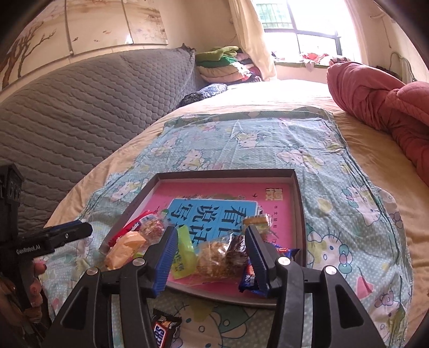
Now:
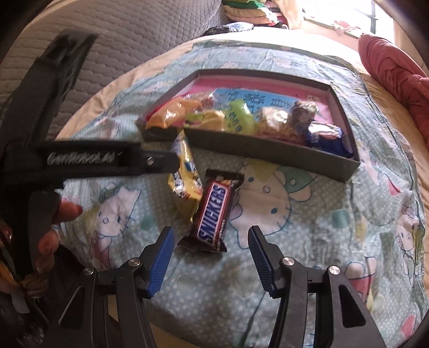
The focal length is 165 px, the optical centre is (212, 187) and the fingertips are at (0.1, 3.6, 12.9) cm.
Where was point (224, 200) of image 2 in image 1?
[163, 340]
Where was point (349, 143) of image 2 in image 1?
[302, 261]
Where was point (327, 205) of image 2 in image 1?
[260, 341]
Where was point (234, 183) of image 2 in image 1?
[172, 325]
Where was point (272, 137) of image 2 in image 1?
[208, 282]
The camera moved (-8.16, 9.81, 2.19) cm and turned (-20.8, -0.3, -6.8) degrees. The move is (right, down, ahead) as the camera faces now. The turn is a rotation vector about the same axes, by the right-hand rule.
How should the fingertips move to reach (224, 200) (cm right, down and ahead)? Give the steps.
Match in image 1: (163, 340)
Lens distortion: too large to triangulate
Depth by eye ~ 14.8 cm
Right of the camera = (x - centre x) * depth / focal length = (224 - 212) * 14.8 / 165 = 1.1 cm
Down from the camera = (y - centre y) * depth / focal length = (200 - 187) * 14.8 / 165 = 1.2 cm
From the fingertips = (right, down, depth) - fingertips = (1.1, 1.2, 14.8) - (0.1, 3.6, 12.9) = (1.0, -2.4, 1.9) cm
If I closed now, would that point be between the fingertips? no
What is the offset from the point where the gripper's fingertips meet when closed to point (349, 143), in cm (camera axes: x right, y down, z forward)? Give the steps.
Match in image 1: (302, 261)
Lens distortion: too large to triangulate
Depth by eye ~ 14.9 cm
Right of the camera ~ 17.3 cm
Down from the camera ~ -5.5 cm
From the fingertips = (right, down, depth) - fingertips = (17.3, -5.5, 14.9) - (0.1, 3.6, 12.9) = (17.2, -9.1, 2.0) cm
If I closed now, would that point be between the fingertips? no
